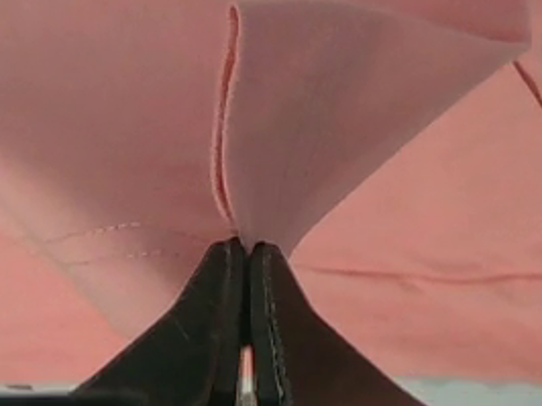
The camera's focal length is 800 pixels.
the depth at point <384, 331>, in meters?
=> 0.394 m
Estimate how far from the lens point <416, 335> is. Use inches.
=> 15.4 in
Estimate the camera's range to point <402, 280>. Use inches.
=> 14.6 in
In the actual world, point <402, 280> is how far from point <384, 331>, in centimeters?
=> 3.6 cm
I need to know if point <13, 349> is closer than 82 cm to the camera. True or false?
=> true
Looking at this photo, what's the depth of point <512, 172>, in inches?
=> 12.7 in
